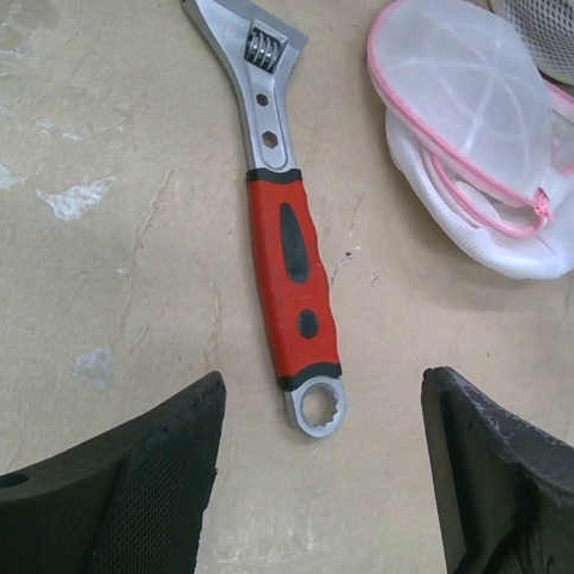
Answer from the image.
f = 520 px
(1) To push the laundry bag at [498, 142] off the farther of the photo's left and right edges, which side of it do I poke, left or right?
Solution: Right.
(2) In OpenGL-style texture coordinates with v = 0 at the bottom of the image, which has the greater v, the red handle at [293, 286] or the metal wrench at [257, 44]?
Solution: The metal wrench.
